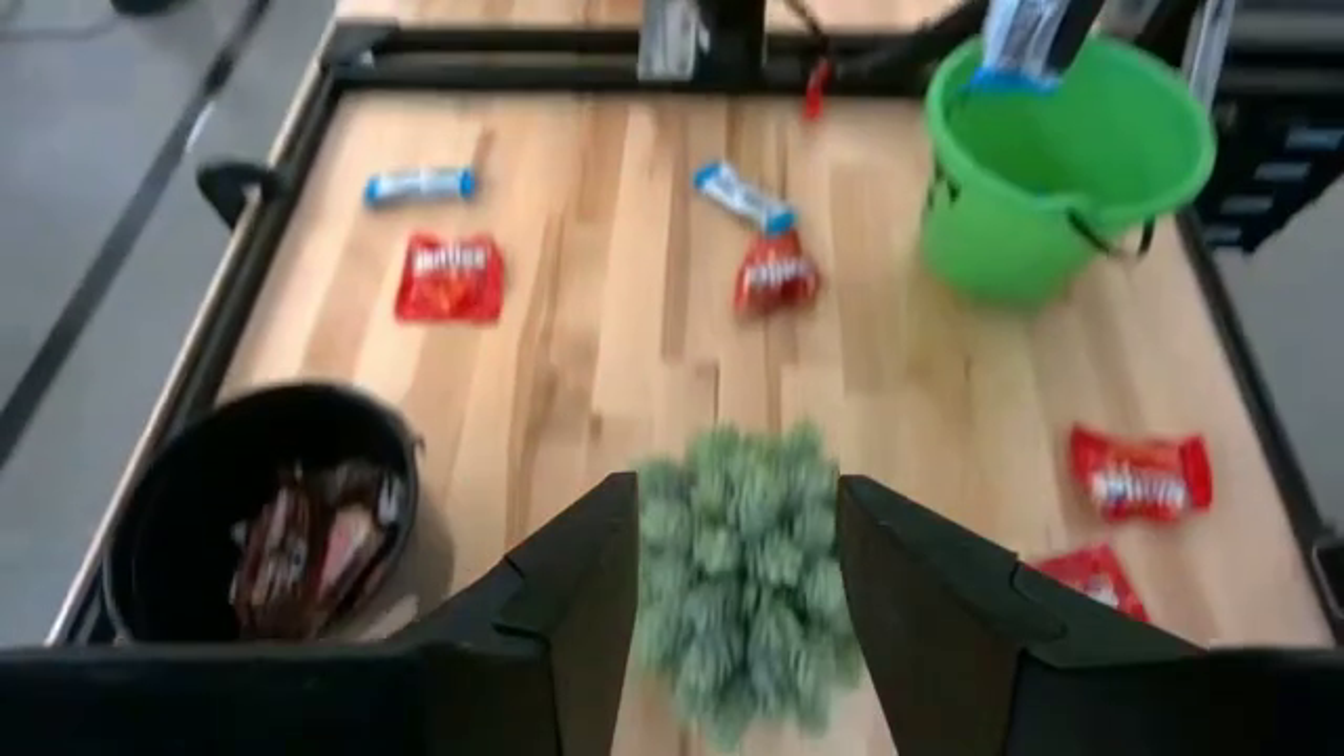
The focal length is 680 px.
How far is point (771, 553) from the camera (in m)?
0.286
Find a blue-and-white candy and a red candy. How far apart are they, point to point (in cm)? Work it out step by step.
Blue-and-white candy: at (393, 187), depth ≈ 55.9 cm
Red candy: at (1145, 479), depth ≈ 42.4 cm
Offset in the image plane ≈ 57.4 cm
Depth offset = 55.9 − 42.4 = 13.5 cm
Distance = √(offset in the image plane² + depth offset²) = √(57.4² + 13.5²) = 59.0 cm
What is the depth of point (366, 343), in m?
0.502
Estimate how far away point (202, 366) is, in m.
0.482
